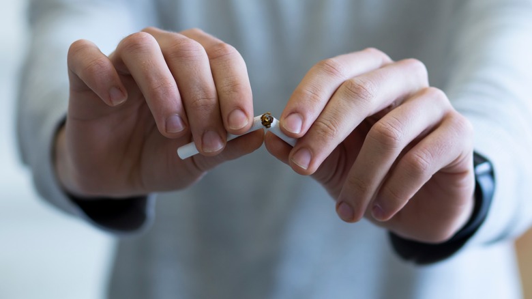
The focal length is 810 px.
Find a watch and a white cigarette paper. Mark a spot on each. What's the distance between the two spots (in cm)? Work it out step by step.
Watch: at (460, 235), depth ≈ 58.9 cm
White cigarette paper: at (255, 126), depth ≈ 47.9 cm
Offset across the image ≈ 16.7 cm
Depth offset = 58.9 - 47.9 = 11.0 cm
Distance = √(offset across the image² + depth offset²) = √(16.7² + 11.0²) = 20.0 cm
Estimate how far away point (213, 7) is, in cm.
75.2
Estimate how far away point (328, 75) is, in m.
0.500
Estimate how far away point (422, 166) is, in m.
0.498
